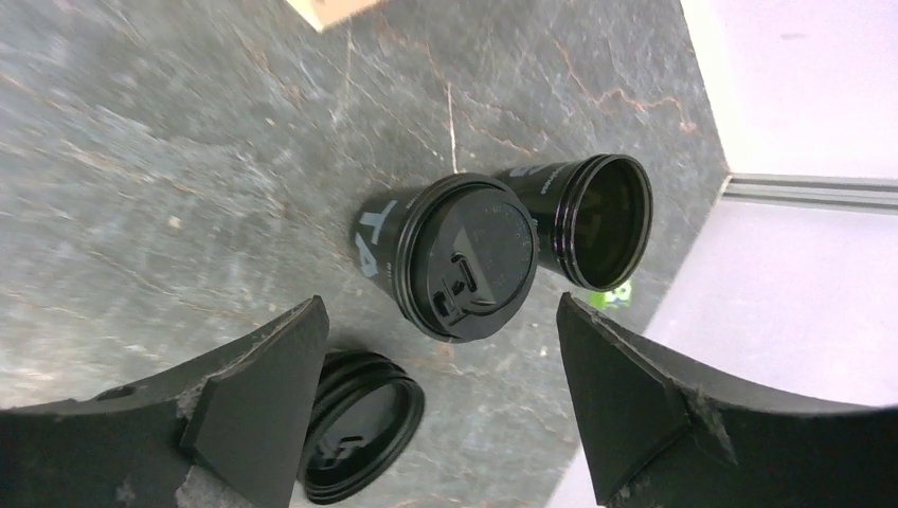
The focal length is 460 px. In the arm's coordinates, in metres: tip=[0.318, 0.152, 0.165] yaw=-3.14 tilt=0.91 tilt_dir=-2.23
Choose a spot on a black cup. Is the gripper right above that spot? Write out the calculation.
Black cup: at (444, 237)
Where the gripper would land: (278, 238)
Error right in the image ≈ 0.045 m
Error up in the image ≈ 0.010 m
Image right, in the arm's axes = (cos(yaw), sin(yaw)) = (cos(-3.14), sin(-3.14)) = (-1.000, -0.002)
Image up, in the arm's axes = (-sin(yaw), cos(yaw)) = (0.002, -1.000)
Move = error right × image right + error up × image up = 0.045 × (-1.000, -0.002) + 0.010 × (0.002, -1.000) = (-0.045, -0.010) m
Goal = tip + move = (0.318, 0.152) + (-0.045, -0.010) = (0.273, 0.142) m
Length of the move = √((-0.045)² + (-0.010)²) = 0.046 m
Lined up (within 0.02 m)? 0.046 ≥ 0.02, so no
